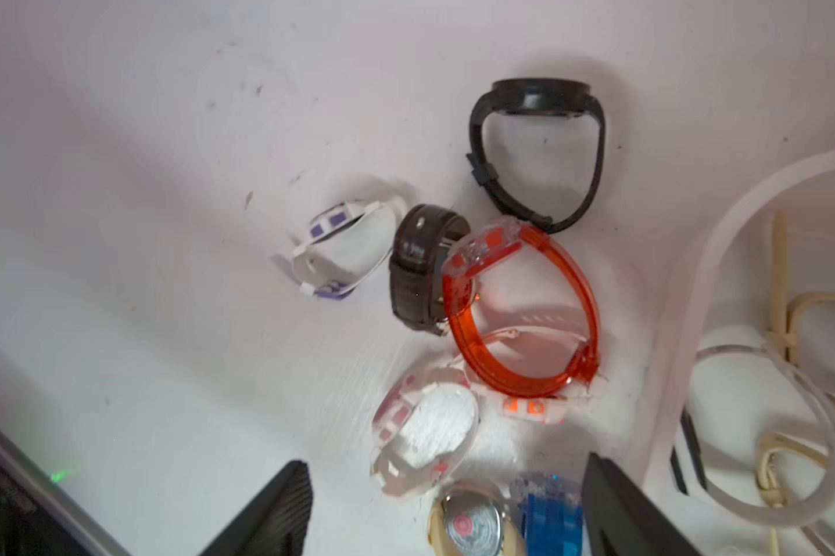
Operator: Looking through the gripper camera, what's the vertical distance between the gripper's aim line and the orange watch seen at column 488, row 246, in m? Leave out the unit. Count up as positive.
Robot: 0.018
Operator: Looking at this frame, should the TCP go left to align with the orange watch seen at column 488, row 246?
Robot: no
Operator: depth from camera for the orange watch seen at column 488, row 246
Give it in m. Leave out the unit.
Robot: 0.167
